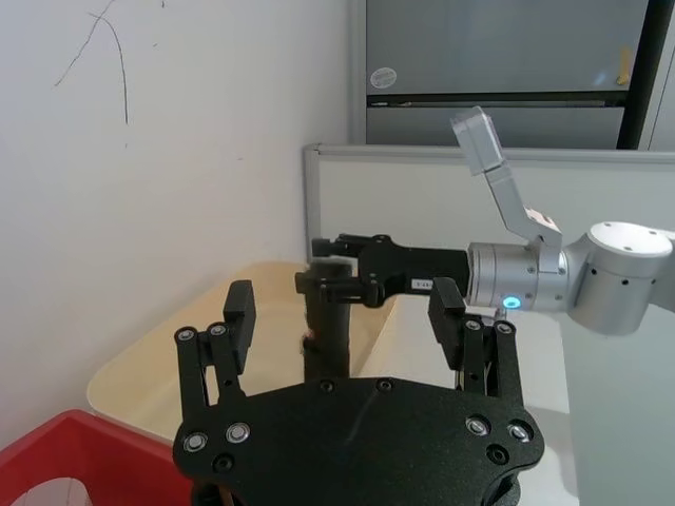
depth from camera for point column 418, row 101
approximately 102.4cm
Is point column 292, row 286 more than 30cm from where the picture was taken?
yes
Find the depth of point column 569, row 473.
approximately 38.8cm
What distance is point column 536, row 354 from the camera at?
approximately 55.6cm
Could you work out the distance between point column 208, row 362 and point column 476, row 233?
approximately 73.0cm
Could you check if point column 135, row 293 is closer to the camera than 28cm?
no
